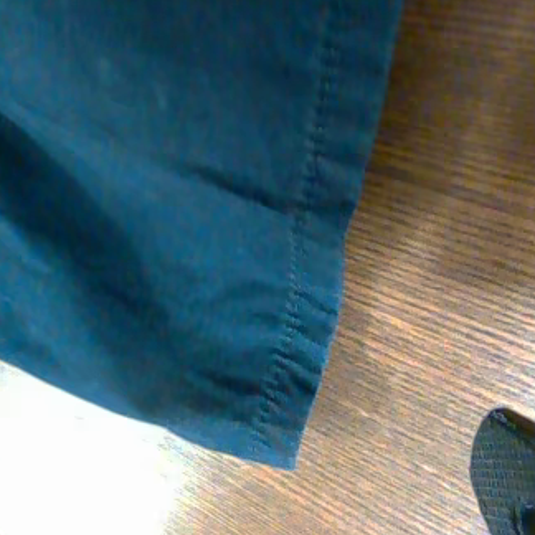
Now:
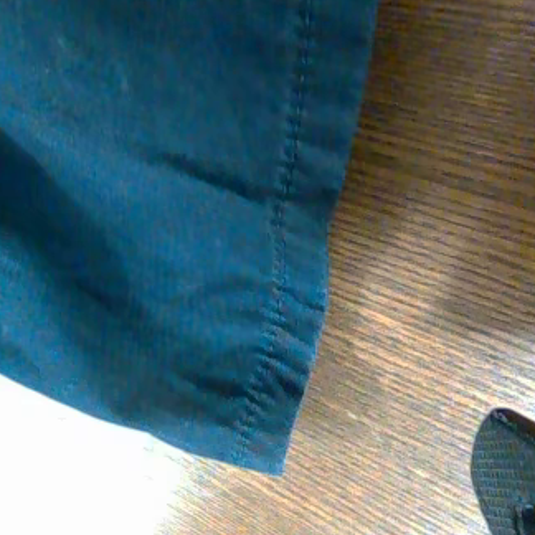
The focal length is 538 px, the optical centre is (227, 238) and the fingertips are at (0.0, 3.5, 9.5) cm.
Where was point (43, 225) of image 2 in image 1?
[74, 231]
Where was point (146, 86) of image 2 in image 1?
[181, 105]
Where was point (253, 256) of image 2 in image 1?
[273, 263]
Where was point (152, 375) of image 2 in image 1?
[173, 374]
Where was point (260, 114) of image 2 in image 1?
[285, 133]
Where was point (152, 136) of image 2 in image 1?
[185, 150]
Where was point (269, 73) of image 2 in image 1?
[296, 96]
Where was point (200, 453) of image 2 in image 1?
[217, 448]
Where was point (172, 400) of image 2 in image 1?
[191, 398]
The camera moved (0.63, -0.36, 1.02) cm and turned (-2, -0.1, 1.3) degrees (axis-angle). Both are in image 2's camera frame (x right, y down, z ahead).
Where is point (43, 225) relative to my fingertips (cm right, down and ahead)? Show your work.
Same point in image 1: (74, 231)
Lens distortion: small
With the camera's turn undone = (74, 231) rotated by (2, 0.1, -1.3) degrees = (75, 216)
Disparity in x = 75 - 43 = 32 px
Pixels from centre = 75 - 227 = -152 px
Depth = (focal length * move right - pixels from centre * move ahead) / disparity = (538 * 0.63 - (-152) * 1.02) / 32 = (338.94 - (-155.04)) / 32 = 493.98 / 32 = 15.4 cm
Right of the camera = (x - centre x) * depth / focal length = (43 - 227) * 15.4 / 538 = -5.3 cm
Down from the camera = (y - centre y) * depth / focal length = (225 - 238) * 15.4 / 538 = -0.4 cm
Offset = (right, down, depth) - fingertips = (-5.3, -0.4, 15.4) - (0.0, 3.5, 9.5) = (-5.3, -3.9, 5.9) cm
Is that point where the fingertips would close? no
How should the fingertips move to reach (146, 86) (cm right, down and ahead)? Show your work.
Same point in image 1: (181, 105)
Lens distortion: small
With the camera's turn undone = (181, 105) rotated by (2, 0.1, -1.3) degrees = (178, 86)
Disparity in x = 178 - 146 = 32 px
Pixels from centre = 178 - 227 = -49 px
Depth = (focal length * move right - pixels from centre * move ahead) / disparity = (538 * 0.63 - (-49) * 1.02) / 32 = (338.94 - (-49.98)) / 32 = 388.92 / 32 = 12.2 cm
Right of the camera = (x - centre x) * depth / focal length = (146 - 227) * 12.2 / 538 = -1.8 cm
Down from the camera = (y - centre y) * depth / focal length = (86 - 238) * 12.2 / 538 = -3.4 cm
Offset = (right, down, depth) - fingertips = (-1.8, -3.4, 12.2) - (0.0, 3.5, 9.5) = (-1.8, -6.9, 2.7) cm
Is that point where the fingertips would close? no
